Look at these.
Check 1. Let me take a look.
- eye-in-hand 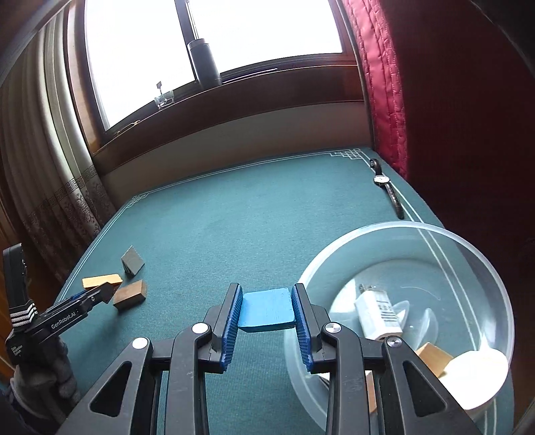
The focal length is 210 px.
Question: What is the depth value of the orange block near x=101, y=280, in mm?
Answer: 199

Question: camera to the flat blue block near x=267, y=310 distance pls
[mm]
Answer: 107

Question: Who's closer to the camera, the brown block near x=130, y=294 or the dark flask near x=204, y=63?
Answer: brown block

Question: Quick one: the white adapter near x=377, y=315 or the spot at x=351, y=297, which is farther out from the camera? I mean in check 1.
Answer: spot at x=351, y=297

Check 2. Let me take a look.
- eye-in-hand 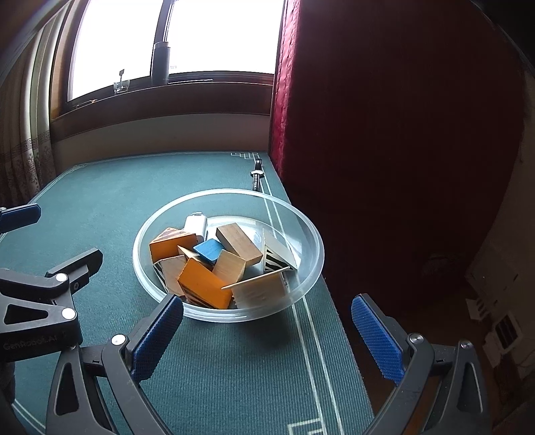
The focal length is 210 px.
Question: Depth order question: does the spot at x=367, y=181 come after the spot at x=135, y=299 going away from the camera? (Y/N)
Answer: Y

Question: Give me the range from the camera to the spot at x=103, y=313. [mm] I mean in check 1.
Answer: 232

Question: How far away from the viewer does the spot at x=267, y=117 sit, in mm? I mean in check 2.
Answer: 607

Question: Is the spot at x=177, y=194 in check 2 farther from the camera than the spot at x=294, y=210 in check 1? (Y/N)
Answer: Y

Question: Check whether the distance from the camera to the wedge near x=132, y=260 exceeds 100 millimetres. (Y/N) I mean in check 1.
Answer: Y

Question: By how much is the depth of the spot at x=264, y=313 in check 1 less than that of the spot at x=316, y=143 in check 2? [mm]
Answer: 328

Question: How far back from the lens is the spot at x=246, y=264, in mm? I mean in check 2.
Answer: 222

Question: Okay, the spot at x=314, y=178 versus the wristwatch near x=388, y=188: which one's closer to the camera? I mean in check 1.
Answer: wristwatch near x=388, y=188

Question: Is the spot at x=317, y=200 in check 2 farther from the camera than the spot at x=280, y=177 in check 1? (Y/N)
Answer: Y

